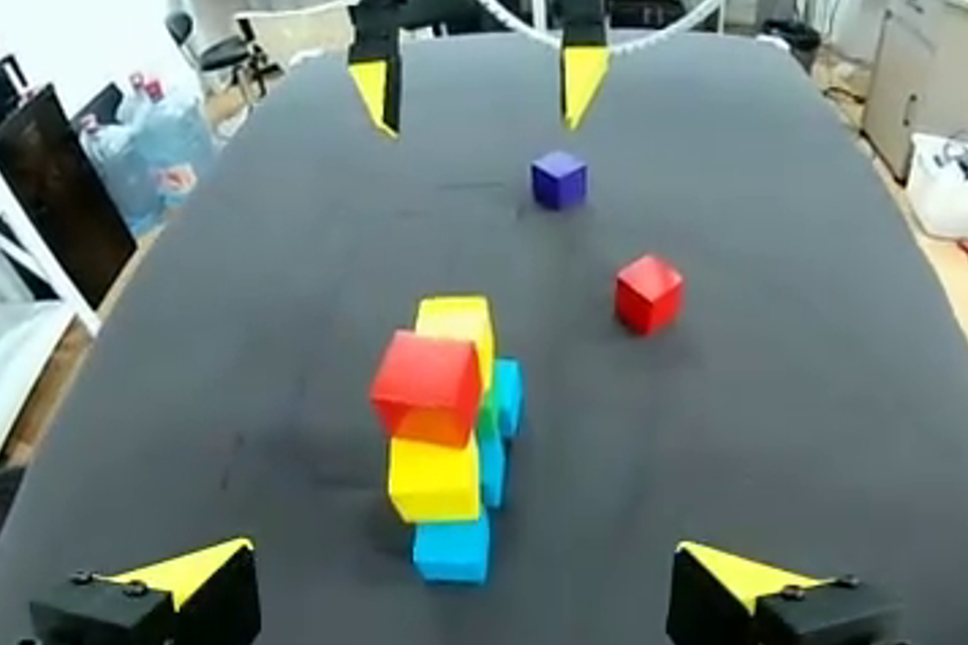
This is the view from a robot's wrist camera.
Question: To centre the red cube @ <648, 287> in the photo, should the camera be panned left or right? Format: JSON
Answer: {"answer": "right"}

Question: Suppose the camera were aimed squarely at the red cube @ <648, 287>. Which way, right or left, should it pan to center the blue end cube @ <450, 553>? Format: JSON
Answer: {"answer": "left"}

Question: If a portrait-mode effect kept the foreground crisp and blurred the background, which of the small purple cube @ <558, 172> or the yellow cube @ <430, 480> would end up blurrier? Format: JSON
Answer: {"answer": "the small purple cube"}

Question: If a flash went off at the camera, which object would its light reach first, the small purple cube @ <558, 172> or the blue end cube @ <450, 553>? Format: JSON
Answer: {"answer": "the blue end cube"}

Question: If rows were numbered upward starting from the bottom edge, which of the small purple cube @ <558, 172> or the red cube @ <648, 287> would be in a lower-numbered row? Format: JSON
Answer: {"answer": "the red cube"}

